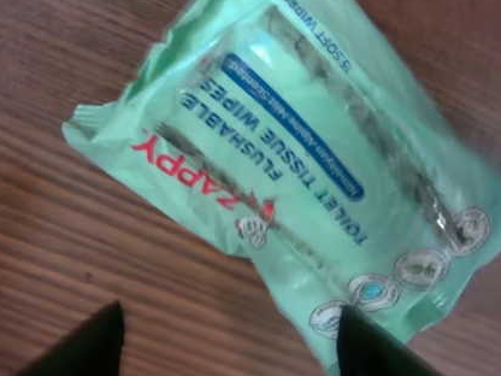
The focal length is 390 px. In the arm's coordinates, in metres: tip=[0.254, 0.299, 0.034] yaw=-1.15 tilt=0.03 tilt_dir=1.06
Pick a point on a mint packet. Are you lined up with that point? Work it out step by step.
Mint packet: pixel (275, 133)
Spot straight below the gripper: (232, 228)
Gap right in the image ≈ 0.010 m
Gap up in the image ≈ 0.043 m
Image right, in the arm's axes = (cos(yaw), sin(yaw)) = (cos(-1.15), sin(-1.15)) = (0.408, -0.913)
Image up, in the arm's axes = (-sin(yaw), cos(yaw)) = (0.913, 0.408)
Move = gap right * image right + gap up * image up = 0.010 * (0.408, -0.913) + 0.043 * (0.913, 0.408) = (0.043, 0.008) m
New position = tip + move = (0.254, 0.299) + (0.043, 0.008) = (0.297, 0.307) m
Distance to move = sqrt(0.043^2 + 0.008^2) = 0.044 m
Lined up (within 0.02 m)? 0.044 >= 0.02, so no
